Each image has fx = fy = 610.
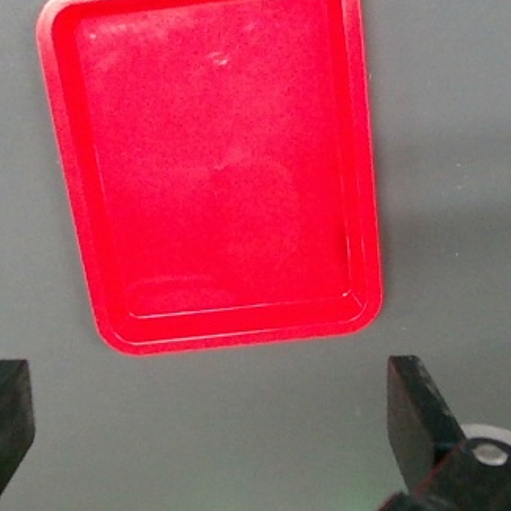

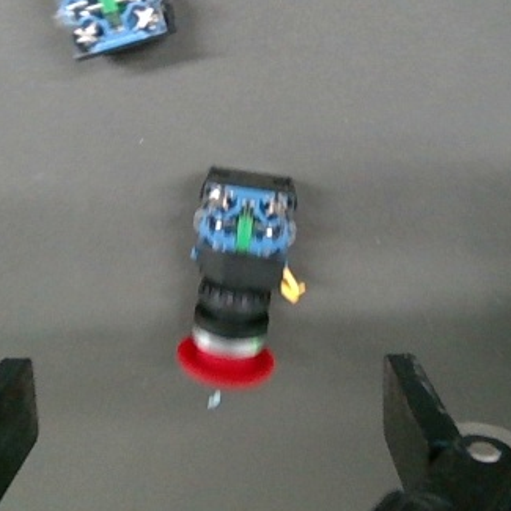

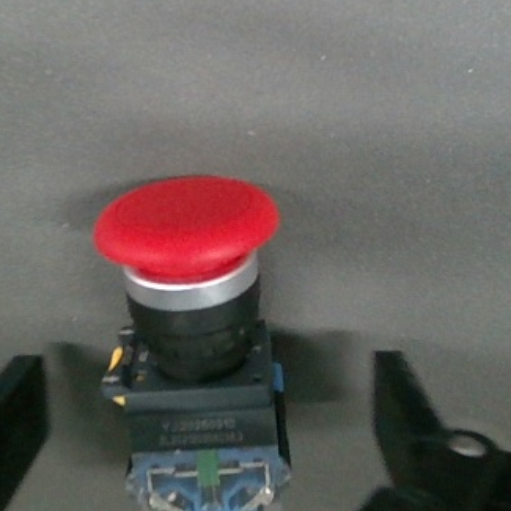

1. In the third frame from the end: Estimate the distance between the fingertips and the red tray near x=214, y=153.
about 39.0cm
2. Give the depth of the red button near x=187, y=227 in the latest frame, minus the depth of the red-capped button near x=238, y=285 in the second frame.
-9.9cm
